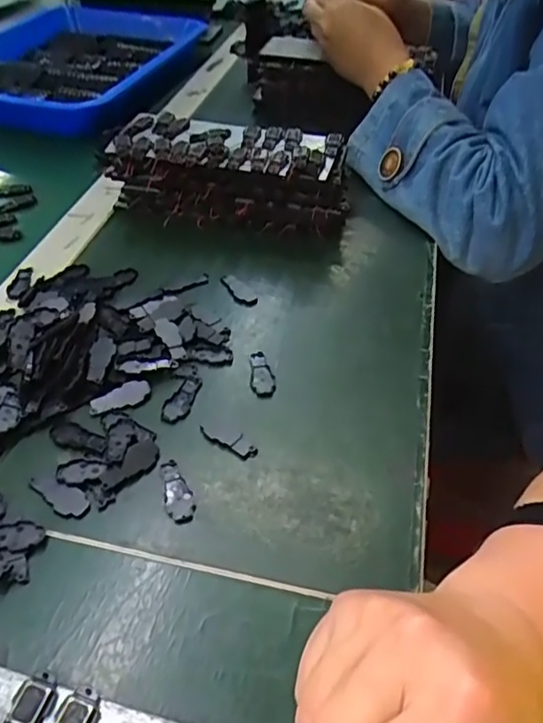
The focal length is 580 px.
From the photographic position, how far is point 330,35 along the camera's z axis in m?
0.686

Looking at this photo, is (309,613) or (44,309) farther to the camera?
(44,309)

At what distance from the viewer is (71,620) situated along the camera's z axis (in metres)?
0.279

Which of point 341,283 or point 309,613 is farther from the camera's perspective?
point 341,283

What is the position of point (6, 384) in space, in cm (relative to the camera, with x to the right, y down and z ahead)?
(-17.4, 1.5, 38.2)

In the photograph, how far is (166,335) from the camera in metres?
0.410

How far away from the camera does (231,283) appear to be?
0.468 meters

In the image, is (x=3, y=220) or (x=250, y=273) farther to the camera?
(x=3, y=220)

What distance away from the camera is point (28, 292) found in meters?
0.449

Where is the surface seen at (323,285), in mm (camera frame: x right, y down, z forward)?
(42, -62, 473)

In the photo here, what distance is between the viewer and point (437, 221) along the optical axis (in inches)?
20.50

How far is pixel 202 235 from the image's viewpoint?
20.74 inches

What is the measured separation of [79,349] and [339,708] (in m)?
0.288

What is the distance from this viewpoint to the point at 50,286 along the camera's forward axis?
0.454 metres

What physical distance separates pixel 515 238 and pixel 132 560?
0.378 metres

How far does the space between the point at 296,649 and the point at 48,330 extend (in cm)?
26.9

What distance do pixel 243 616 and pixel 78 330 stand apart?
0.773 ft

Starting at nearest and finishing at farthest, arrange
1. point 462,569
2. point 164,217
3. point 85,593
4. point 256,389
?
point 462,569 → point 85,593 → point 256,389 → point 164,217

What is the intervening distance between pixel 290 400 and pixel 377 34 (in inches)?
16.15

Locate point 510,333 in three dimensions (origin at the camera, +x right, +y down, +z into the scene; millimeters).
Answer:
(271, -32, 660)

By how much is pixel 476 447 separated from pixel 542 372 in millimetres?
150

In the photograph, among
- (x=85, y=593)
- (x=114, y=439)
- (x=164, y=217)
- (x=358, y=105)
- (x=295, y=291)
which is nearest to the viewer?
(x=85, y=593)

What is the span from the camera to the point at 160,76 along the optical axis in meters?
0.718
